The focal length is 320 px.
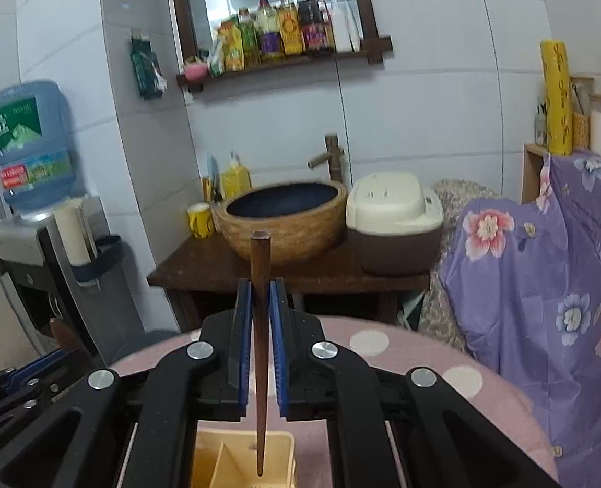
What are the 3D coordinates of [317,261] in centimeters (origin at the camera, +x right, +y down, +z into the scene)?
(4.5, 4.8, 85.5)

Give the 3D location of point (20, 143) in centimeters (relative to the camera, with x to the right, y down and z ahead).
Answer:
(-75.8, -25.4, 59.2)

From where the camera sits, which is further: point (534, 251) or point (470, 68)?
point (470, 68)

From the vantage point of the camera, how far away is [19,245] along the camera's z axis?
0.66 metres

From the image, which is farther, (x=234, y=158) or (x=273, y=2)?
(x=234, y=158)

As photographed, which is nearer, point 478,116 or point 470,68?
point 470,68

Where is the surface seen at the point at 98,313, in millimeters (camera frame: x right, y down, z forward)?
(-632, 242, 867)

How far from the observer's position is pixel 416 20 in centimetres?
83.5

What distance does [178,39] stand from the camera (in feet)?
3.20

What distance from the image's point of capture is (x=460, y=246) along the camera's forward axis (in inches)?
27.99

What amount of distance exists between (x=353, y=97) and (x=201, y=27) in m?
0.64

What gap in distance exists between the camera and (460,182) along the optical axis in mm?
980

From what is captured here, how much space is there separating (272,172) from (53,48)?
927 millimetres

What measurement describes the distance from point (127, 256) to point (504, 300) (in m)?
1.10

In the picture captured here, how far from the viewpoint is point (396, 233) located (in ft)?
2.16

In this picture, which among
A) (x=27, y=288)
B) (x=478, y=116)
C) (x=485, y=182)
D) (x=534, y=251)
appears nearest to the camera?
(x=534, y=251)

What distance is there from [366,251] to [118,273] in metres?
0.81

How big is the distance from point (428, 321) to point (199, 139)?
1.02m

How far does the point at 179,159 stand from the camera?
1.07 meters

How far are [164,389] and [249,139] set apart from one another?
3.769 ft

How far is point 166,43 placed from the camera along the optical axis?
936 millimetres

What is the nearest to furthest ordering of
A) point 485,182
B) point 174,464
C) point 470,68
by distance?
point 174,464
point 470,68
point 485,182

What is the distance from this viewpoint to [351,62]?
3.097 ft
